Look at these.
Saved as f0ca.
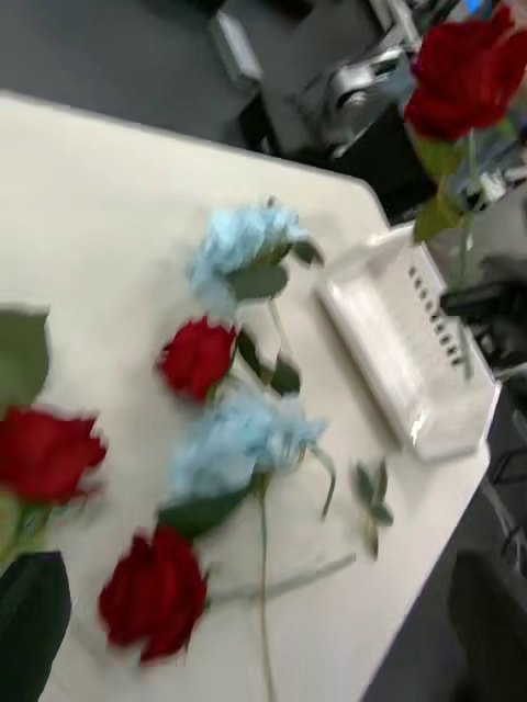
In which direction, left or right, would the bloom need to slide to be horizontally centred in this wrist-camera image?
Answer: right
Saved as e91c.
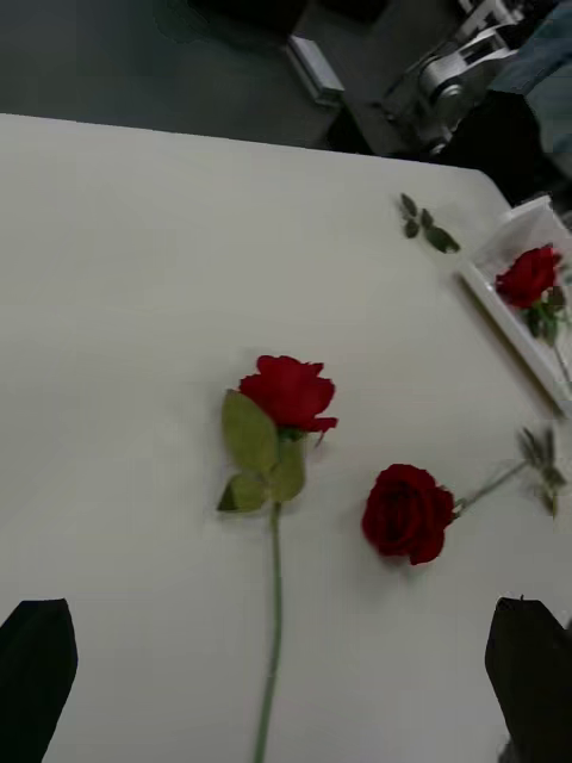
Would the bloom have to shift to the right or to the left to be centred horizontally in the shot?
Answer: left
